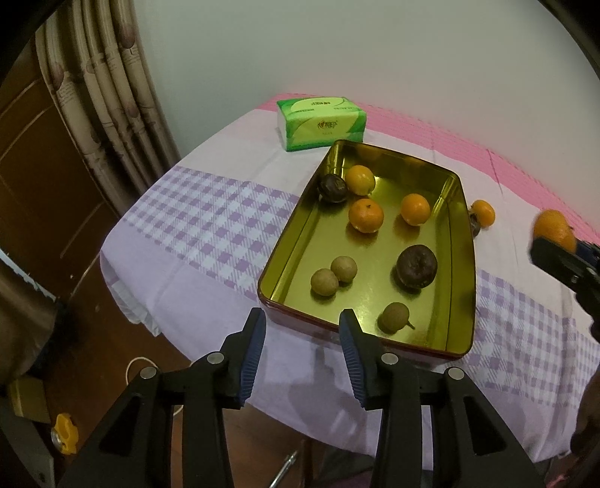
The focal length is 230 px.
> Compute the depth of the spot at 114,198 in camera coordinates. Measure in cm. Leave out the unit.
74.5
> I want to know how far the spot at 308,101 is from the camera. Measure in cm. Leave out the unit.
32.1
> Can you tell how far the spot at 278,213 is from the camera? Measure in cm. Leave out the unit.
26.6
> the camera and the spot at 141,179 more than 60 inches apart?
no
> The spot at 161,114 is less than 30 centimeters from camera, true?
no
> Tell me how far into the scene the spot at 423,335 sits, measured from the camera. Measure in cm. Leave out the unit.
18.2
